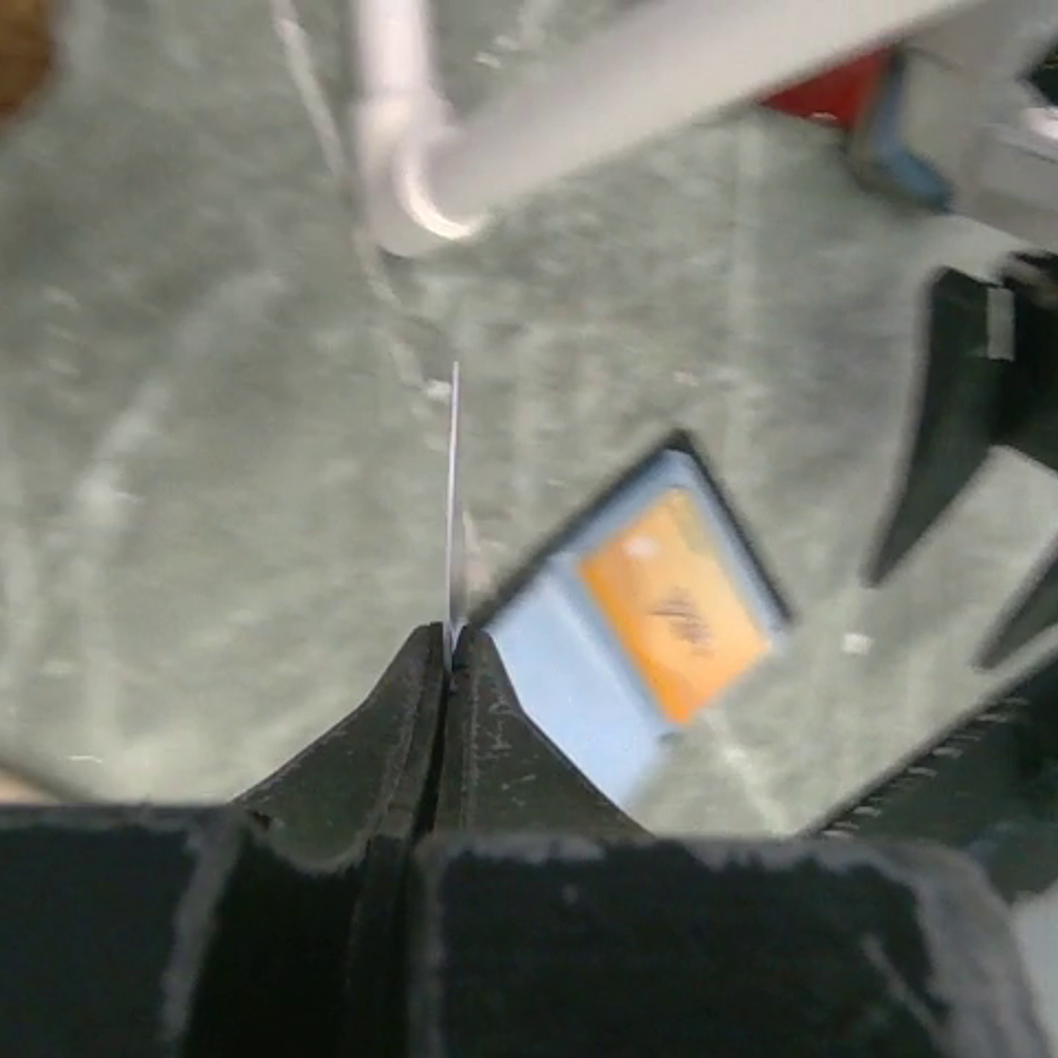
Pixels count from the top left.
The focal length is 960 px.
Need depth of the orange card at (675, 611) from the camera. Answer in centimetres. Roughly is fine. Somewhere near 38 cm.
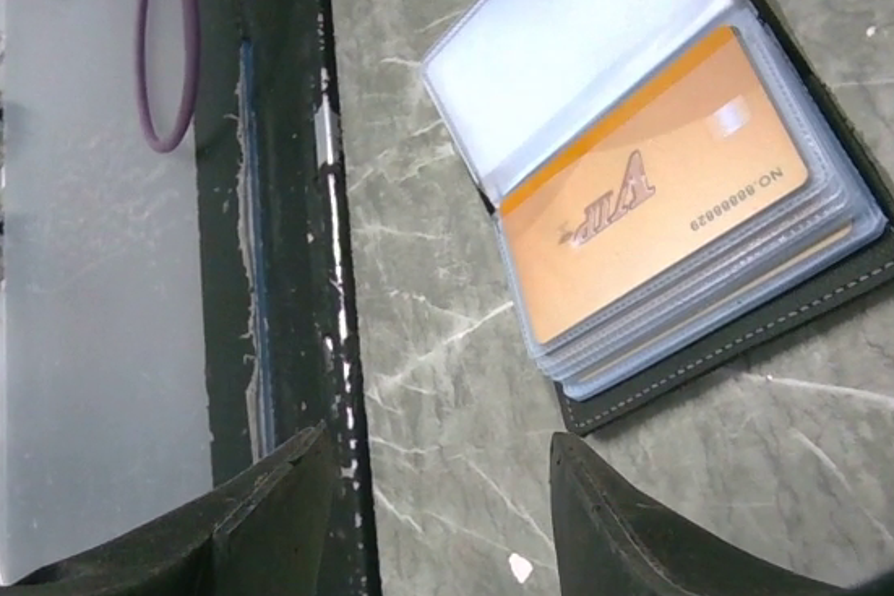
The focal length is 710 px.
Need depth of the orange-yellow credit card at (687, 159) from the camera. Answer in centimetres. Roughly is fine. Somewhere near 18 cm.
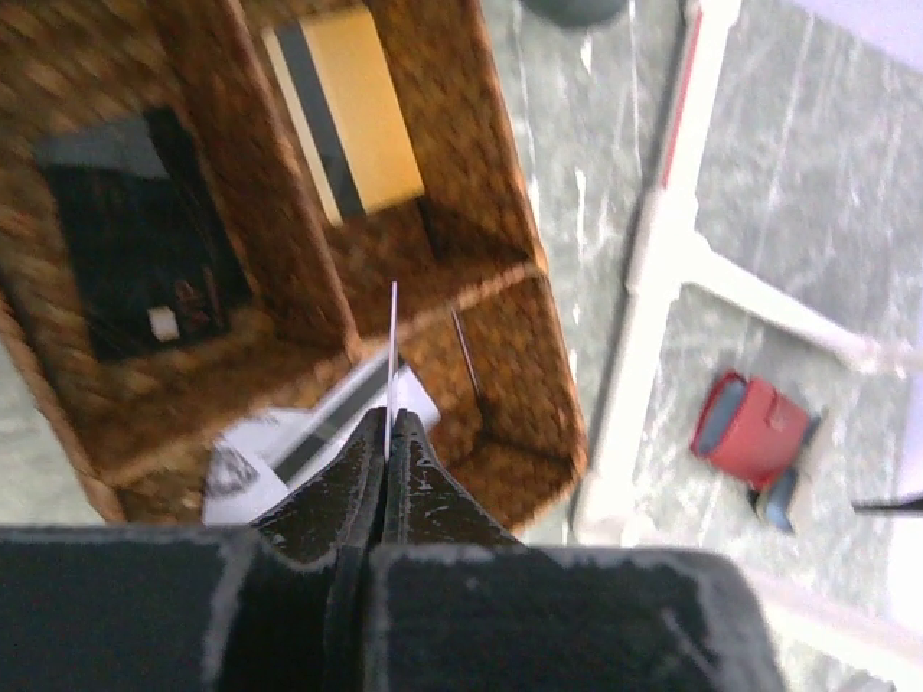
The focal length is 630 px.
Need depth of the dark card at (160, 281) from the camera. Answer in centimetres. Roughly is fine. Somewhere near 25 cm.
